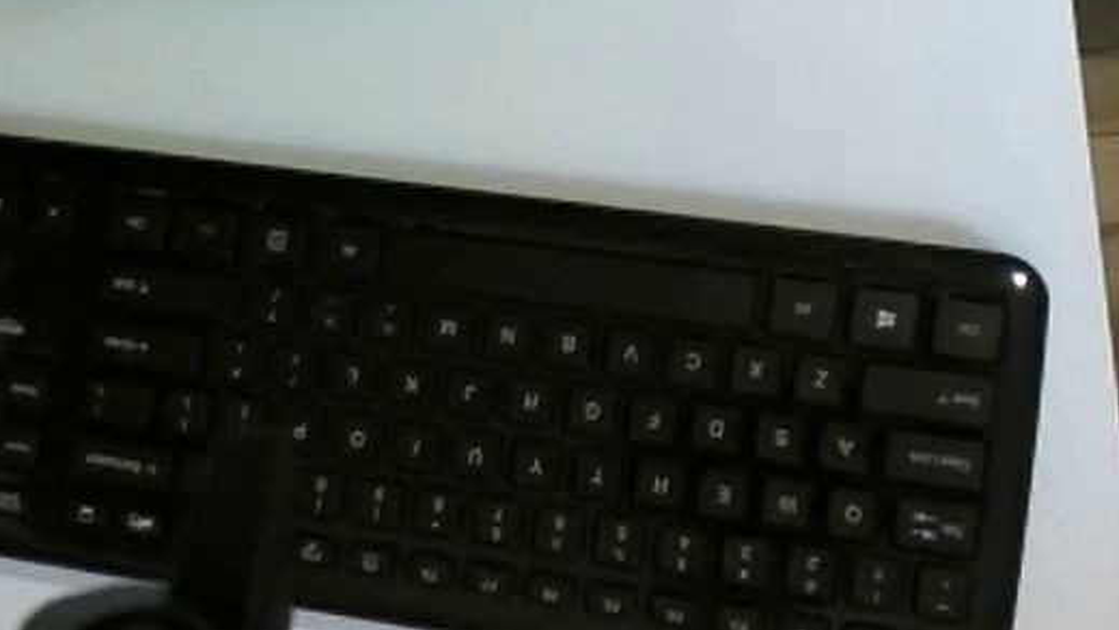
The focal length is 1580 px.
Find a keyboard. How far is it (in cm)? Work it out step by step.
Location: (660, 430)
Edge pixels: (312, 606), (374, 183)
Apparent span = √((374 - 312)² + (606 - 183)²) = 428 px
True span ≈ 13.6 cm
Depth = focal length × true span / apparent span = 1580 × 13.6 / 428 = 50.2 cm
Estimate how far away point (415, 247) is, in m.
0.497
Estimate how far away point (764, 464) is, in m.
0.474
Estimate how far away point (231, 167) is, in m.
0.512
